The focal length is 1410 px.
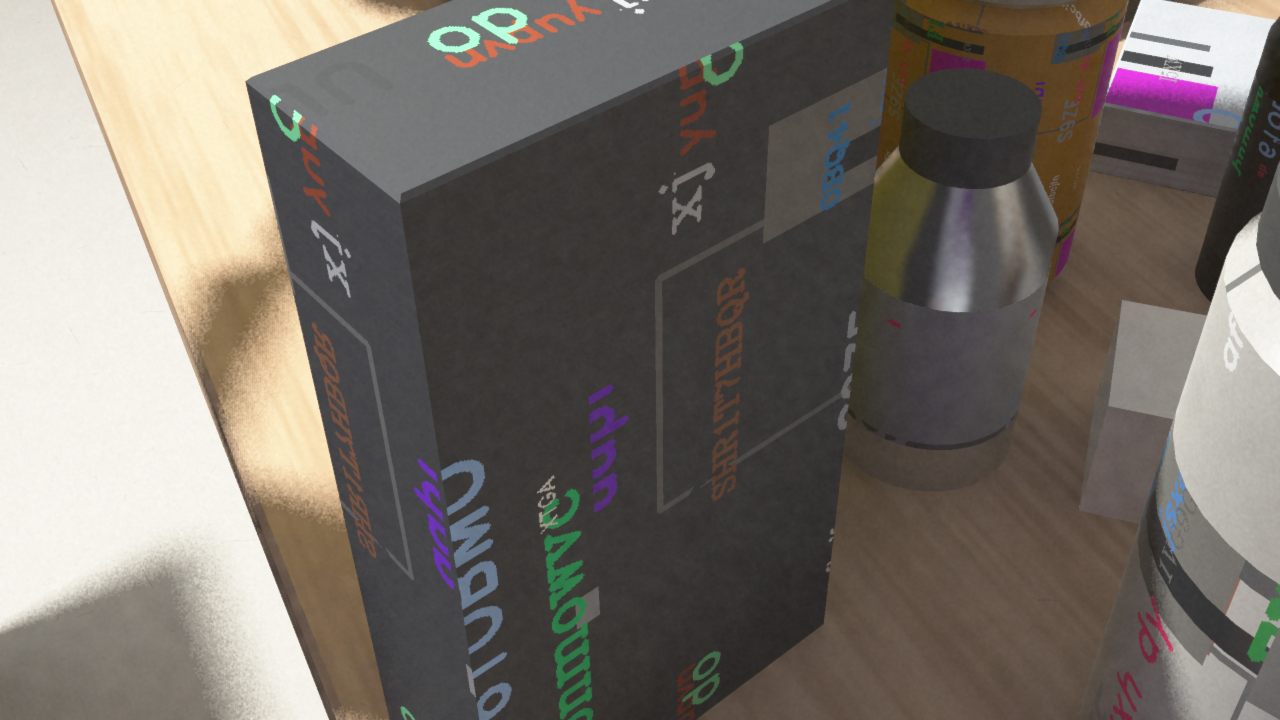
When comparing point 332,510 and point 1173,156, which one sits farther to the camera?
point 1173,156

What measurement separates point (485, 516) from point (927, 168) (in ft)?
0.468

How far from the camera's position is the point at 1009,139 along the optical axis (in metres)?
0.304

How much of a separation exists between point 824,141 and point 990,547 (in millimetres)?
153

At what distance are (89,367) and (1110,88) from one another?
1.367 m

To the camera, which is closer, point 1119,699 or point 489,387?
point 489,387

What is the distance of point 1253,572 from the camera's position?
21.9 centimetres

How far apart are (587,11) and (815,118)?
0.041 metres

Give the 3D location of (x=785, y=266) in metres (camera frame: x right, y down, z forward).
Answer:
(0.025, -0.016, 0.243)

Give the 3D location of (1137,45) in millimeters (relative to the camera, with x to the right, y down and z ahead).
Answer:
(170, -107, 481)

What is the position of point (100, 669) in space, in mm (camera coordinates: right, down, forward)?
(-487, 279, 1274)

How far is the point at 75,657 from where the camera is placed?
1.284m

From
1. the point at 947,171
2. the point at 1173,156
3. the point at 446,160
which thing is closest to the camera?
the point at 446,160

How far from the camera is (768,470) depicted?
27.6 cm

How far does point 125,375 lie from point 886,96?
1.349 m

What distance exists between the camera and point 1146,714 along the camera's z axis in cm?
25.7

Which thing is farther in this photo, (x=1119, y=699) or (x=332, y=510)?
(x=332, y=510)

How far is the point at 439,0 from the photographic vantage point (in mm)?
569

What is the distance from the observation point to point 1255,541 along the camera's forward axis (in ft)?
0.711

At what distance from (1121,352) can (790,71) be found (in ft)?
0.547

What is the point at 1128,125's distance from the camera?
1.490 ft

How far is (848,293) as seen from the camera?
262 millimetres

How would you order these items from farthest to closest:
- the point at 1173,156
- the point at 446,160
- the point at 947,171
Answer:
the point at 1173,156
the point at 947,171
the point at 446,160
